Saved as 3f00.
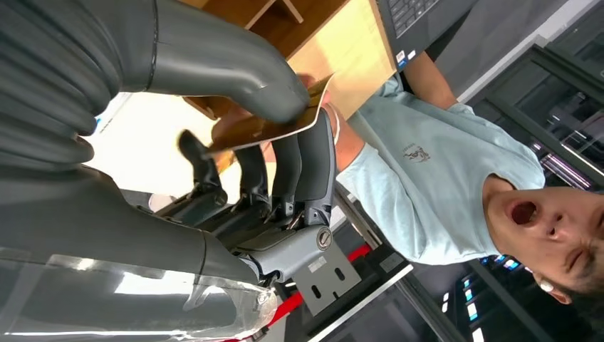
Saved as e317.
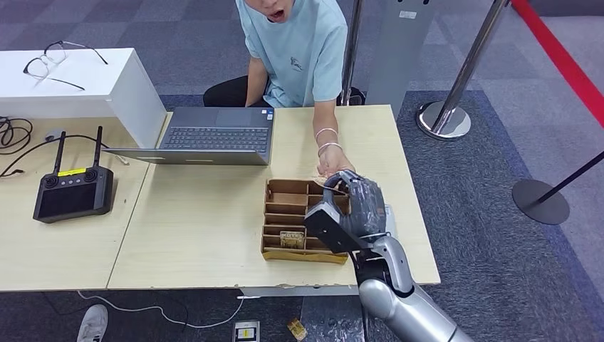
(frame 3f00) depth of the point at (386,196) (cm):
47.4
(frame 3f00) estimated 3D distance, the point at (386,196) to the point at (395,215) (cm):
3.3
